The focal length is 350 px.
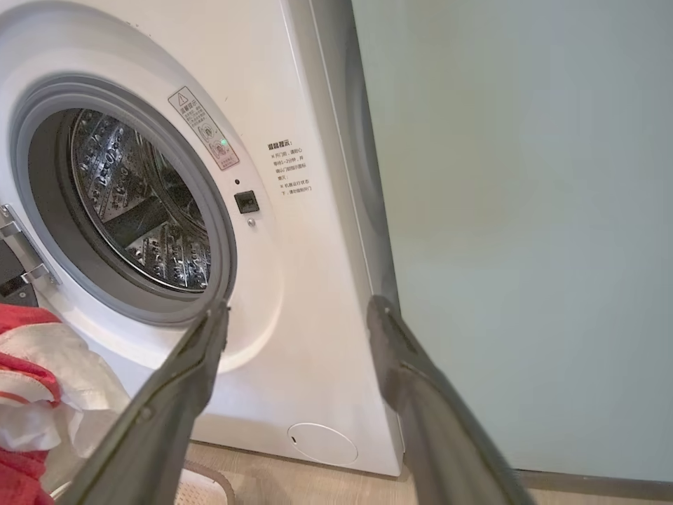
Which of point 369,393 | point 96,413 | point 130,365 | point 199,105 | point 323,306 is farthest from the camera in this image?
point 130,365

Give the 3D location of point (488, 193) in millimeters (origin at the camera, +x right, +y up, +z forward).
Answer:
(116, 45, 280)

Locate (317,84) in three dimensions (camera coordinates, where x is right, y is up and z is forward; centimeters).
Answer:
(-1.5, 12.8, 26.0)

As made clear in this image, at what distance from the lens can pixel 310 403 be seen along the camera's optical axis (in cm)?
47.0

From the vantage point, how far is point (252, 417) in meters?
0.529

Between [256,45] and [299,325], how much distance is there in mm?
277

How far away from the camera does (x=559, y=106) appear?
9.53 inches

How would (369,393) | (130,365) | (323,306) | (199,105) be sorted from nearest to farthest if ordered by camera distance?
(199,105) < (323,306) < (369,393) < (130,365)

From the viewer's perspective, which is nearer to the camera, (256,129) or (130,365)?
(256,129)

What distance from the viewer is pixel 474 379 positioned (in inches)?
15.20

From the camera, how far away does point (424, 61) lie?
0.788 ft

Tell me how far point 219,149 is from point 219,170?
0.88 inches

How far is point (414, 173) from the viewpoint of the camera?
0.282m

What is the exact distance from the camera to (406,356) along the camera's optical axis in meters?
0.080

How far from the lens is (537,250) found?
297 millimetres

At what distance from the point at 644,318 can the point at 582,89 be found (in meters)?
0.203

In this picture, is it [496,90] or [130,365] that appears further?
[130,365]

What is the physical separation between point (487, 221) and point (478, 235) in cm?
1.3

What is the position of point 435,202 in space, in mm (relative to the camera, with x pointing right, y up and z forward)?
(80, 41, 292)

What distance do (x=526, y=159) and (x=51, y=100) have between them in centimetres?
44.9

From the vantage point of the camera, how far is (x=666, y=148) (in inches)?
9.62

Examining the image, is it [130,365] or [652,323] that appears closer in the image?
[652,323]

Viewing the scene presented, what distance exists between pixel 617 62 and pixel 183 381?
294mm
